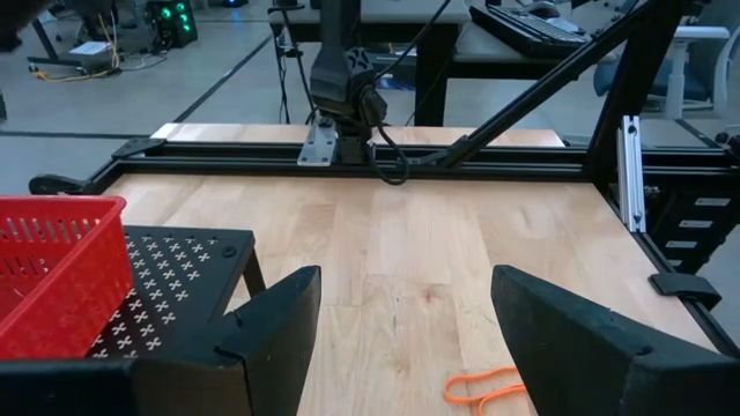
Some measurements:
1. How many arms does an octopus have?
An octopus has eight arms.
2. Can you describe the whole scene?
A light wooden tabletop with a black metal frame along its edges fills the middle of the view, mostly clear in the center. Dark gripper fingers reach in from the bottom, and a red basket sits on the left. Behind the table is a room with a grey floor, a keyboard on a desk, chairs and some cables.
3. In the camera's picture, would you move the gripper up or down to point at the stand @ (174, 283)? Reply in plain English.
Judging by the wrist camera, the tool tip reaches alignment with the stand @ (174, 283) by moving down.
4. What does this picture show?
It shows a wooden work table with a black metal frame, seen from between two dark gripper fingers, with a red plastic basket on the left and an orange item near the bottom.
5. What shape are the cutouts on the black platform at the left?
Small crosses or X shapes
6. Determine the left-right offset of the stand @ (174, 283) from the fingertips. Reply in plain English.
The horizontal offset in the image from the tool tip to the stand @ (174, 283) is 13.1 cm to the left.
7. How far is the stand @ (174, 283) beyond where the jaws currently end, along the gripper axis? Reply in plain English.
Only counting the approach direction, the stand @ (174, 283) is forward of the fingertip plane by 10.0 cm.
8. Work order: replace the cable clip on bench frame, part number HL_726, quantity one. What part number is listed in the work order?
The part number listed is HL_726.
